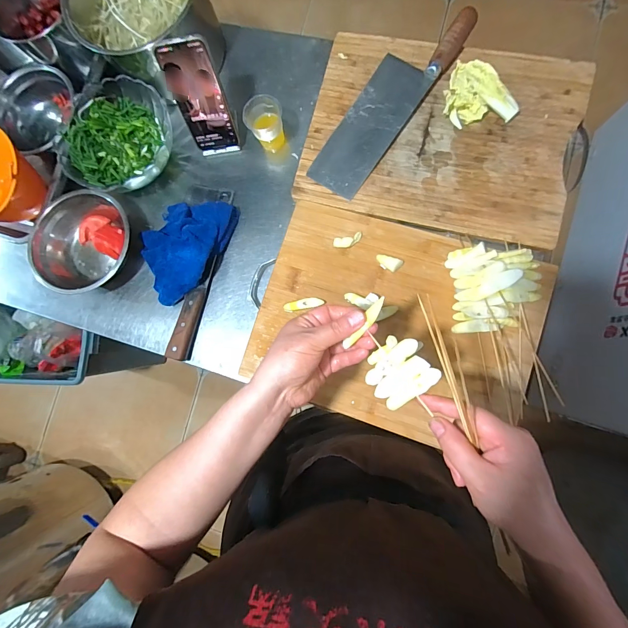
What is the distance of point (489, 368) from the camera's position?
456 mm

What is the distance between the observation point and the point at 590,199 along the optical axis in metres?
1.159

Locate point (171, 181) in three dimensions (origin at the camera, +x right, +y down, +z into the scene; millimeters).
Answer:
(-259, -240, 600)

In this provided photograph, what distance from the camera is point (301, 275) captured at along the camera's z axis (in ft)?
1.678

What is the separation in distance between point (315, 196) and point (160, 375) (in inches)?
47.08

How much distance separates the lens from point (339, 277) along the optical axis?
50.3cm

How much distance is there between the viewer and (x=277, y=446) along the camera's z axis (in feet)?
1.590

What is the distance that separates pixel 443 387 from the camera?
18.47 inches

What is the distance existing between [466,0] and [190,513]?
225.7cm

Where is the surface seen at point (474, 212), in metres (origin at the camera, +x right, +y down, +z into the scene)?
(0.238, -0.151, 0.490)

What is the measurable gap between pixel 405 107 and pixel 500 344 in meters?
0.388

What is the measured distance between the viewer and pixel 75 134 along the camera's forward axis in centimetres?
54.9

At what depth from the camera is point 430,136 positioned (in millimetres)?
521

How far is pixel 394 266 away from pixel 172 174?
434 mm

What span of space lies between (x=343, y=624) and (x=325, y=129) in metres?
0.592

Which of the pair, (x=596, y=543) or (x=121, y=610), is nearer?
(x=121, y=610)

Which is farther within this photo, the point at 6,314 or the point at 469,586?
the point at 6,314

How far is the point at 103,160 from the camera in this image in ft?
1.831

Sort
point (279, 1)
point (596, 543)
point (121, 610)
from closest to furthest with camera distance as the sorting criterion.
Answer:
point (121, 610) < point (596, 543) < point (279, 1)

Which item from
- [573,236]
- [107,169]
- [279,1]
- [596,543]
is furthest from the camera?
[279,1]

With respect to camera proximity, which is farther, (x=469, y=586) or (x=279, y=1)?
(x=279, y=1)

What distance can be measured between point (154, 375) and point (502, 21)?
2382 mm

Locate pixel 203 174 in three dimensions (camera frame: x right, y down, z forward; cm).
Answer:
(-20.0, -25.2, 59.4)
